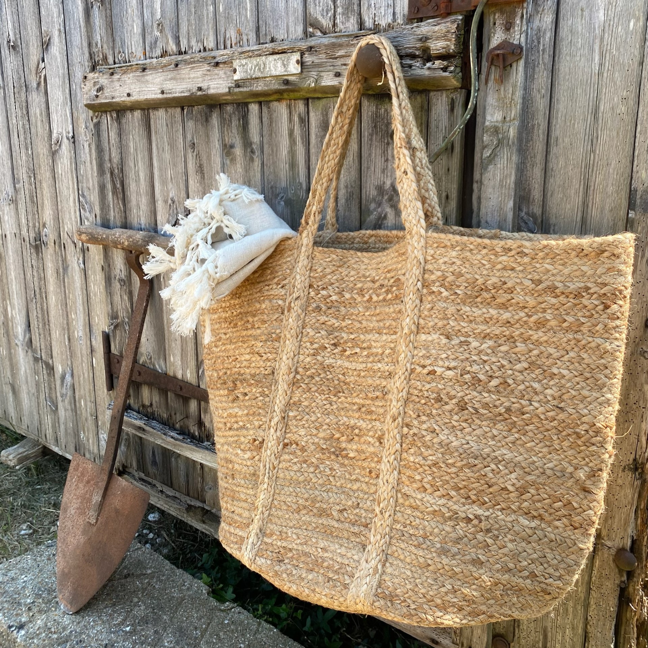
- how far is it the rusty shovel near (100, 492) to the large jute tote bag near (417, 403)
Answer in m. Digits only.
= 0.790
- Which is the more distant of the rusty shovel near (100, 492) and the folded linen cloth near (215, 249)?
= rusty shovel
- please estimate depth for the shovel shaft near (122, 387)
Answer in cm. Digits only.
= 153.9
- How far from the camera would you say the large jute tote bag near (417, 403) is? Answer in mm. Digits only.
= 948
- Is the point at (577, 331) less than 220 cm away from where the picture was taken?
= yes
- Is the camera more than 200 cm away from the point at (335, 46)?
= no
